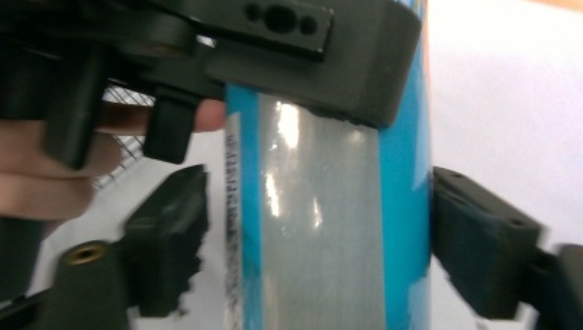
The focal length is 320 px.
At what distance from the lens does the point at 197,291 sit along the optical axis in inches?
8.68

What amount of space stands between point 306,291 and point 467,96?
0.255 m

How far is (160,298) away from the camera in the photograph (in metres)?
0.078

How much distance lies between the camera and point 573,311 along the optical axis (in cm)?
6.1

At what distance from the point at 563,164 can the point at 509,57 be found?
11.3 centimetres

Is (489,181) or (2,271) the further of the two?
(489,181)

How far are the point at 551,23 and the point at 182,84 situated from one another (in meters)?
0.353

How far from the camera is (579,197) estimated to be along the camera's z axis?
21.3 cm

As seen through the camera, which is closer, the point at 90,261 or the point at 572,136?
the point at 90,261

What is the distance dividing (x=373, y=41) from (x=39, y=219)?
113 millimetres

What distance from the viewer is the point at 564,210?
0.210 metres

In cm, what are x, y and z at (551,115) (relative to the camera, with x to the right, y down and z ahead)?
(20.3, -3.9, 24.9)

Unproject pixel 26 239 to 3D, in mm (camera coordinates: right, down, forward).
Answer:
(-89, 25, 103)

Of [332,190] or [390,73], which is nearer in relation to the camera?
[390,73]

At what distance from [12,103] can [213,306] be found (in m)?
0.169

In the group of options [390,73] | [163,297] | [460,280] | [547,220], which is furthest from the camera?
[547,220]

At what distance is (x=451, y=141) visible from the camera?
9.87 inches

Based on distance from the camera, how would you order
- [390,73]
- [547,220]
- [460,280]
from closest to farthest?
1. [390,73]
2. [460,280]
3. [547,220]

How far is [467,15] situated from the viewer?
12.65 inches

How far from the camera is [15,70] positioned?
0.313ft

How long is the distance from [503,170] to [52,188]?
10.48 inches

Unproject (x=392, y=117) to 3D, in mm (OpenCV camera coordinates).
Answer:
(21, -10, 65)

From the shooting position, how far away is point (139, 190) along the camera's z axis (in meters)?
0.275
